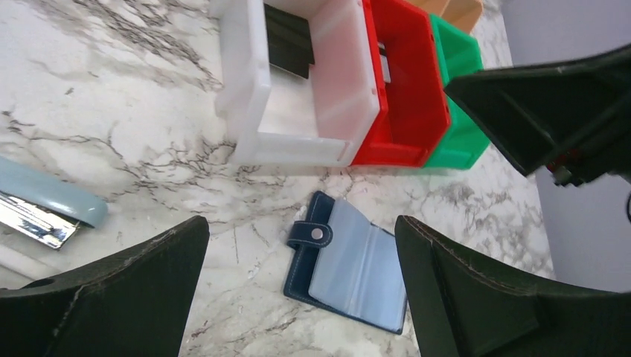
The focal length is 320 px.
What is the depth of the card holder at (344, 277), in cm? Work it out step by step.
Real size ~ 9.8 cm
Opposite edges: (335, 312), (367, 219)
Size in the image = sqrt((367 - 335)**2 + (312 - 219)**2) = 98 px
Distance = focal length * real size / size in the image = 320 * 9.8 / 98 = 32.0 cm
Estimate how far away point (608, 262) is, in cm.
63.1
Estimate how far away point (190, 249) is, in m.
0.126
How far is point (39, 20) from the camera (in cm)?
21.1
